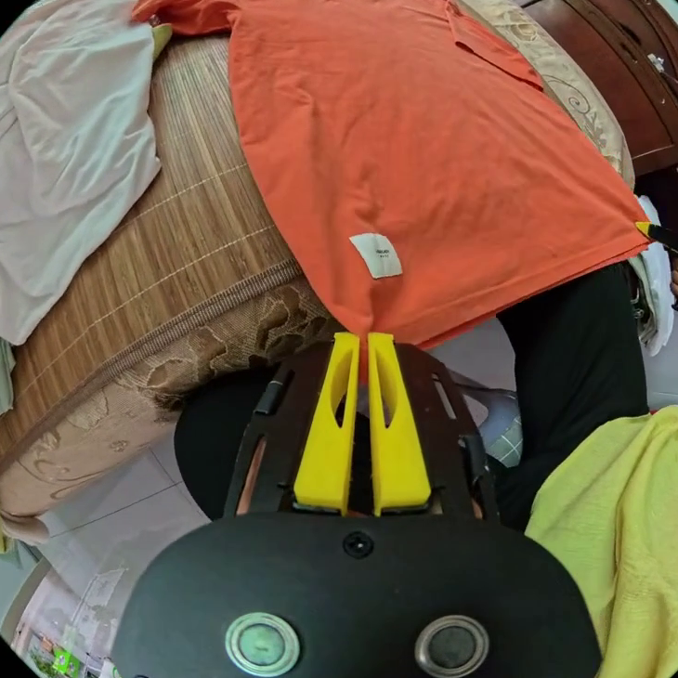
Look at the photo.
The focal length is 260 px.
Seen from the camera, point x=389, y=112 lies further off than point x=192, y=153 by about 3.3 centimetres.
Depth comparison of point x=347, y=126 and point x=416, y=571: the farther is point x=347, y=126.
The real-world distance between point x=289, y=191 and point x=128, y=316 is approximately 17.5 centimetres.
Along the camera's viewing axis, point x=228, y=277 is 20.4 centimetres out.
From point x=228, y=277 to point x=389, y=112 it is 25.3 centimetres.
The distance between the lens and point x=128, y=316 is 18.5 centimetres.
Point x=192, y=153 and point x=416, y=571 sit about 31.8 centimetres from each other.
